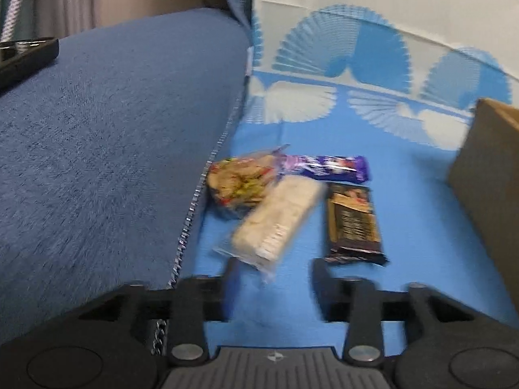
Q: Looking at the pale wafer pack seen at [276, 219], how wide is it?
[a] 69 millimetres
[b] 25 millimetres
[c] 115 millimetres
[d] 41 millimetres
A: d
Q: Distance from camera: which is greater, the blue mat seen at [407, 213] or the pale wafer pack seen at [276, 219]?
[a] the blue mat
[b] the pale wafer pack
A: a
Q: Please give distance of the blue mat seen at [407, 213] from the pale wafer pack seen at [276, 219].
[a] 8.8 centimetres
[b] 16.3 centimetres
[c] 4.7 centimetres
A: b
